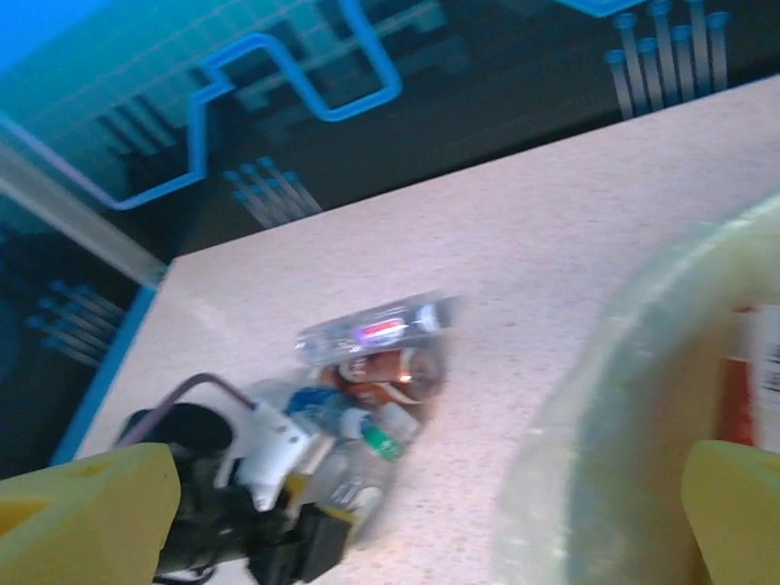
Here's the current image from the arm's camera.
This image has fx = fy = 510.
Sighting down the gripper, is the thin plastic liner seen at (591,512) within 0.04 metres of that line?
no
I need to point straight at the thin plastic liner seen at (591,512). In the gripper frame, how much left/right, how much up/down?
Move the gripper 0.051 metres right and 0.061 metres down.
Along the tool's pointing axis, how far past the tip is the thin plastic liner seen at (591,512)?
Estimated 0.039 metres.
